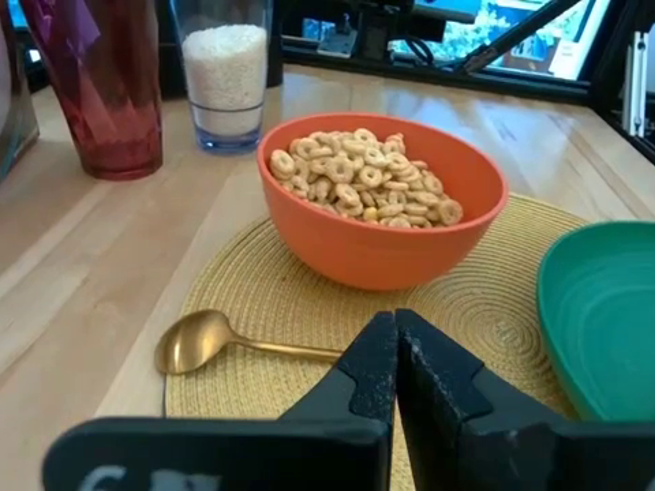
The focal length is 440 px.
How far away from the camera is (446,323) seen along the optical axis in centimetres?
27.1

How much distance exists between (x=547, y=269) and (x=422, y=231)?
0.095 m

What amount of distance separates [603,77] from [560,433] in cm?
77.2

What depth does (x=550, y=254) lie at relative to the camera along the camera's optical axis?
0.267m

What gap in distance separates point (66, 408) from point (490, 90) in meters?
0.690

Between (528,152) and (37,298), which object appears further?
(528,152)

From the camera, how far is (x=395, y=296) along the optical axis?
28.6cm

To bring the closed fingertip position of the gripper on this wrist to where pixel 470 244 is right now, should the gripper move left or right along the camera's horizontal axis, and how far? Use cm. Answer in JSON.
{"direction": "right", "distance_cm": 6.8}

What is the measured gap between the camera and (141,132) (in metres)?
0.352

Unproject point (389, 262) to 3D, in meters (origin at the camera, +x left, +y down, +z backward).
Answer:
(-0.034, 0.009, -0.243)

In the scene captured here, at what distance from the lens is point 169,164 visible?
39.4cm

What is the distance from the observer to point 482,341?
262mm

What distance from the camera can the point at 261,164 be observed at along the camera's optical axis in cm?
25.6

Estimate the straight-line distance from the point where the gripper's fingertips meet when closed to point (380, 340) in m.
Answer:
0.024

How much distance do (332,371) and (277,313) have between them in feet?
0.641

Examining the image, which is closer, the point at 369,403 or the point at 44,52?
the point at 369,403

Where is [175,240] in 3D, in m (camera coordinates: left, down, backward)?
(0.105, -0.003, -0.311)

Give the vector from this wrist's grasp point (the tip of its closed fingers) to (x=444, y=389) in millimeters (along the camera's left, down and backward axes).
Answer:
(-2, 1, 43)

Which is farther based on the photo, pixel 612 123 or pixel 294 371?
pixel 612 123

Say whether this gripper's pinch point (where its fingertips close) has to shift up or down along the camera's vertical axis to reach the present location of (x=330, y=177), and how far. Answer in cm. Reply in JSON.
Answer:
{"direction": "up", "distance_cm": 6.3}

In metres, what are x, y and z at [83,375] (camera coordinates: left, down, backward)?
(0.119, 0.064, -0.221)

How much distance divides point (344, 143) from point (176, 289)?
143 millimetres

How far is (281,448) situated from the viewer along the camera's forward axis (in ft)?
0.116

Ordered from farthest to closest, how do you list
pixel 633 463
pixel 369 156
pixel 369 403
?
pixel 369 156
pixel 369 403
pixel 633 463

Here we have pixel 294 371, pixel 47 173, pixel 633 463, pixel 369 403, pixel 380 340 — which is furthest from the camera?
pixel 47 173

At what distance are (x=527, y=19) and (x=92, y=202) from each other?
25.53 inches

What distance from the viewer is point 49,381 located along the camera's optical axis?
8.54 inches
